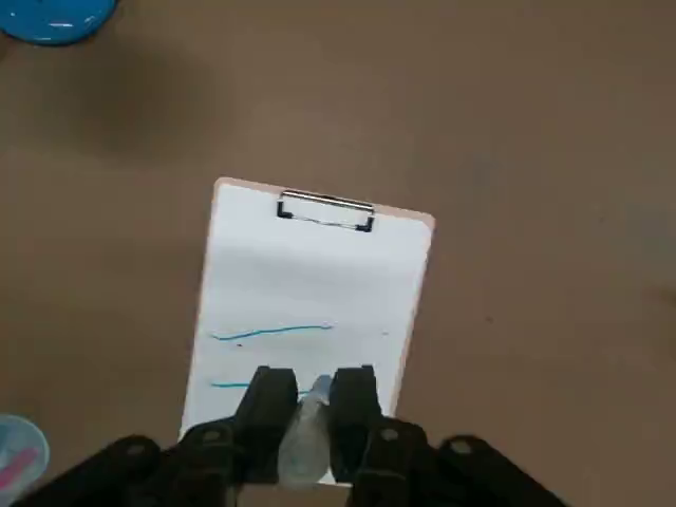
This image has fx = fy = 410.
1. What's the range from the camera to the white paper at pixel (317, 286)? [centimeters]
The camera is 41.4cm from the white paper at pixel (317, 286).
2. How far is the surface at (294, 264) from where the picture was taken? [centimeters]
About 40.9cm.
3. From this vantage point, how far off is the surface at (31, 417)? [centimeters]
Around 41.0cm.
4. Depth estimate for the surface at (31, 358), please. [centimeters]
Somewhere near 40.1cm.
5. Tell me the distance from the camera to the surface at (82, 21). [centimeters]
About 35.5cm from the camera.
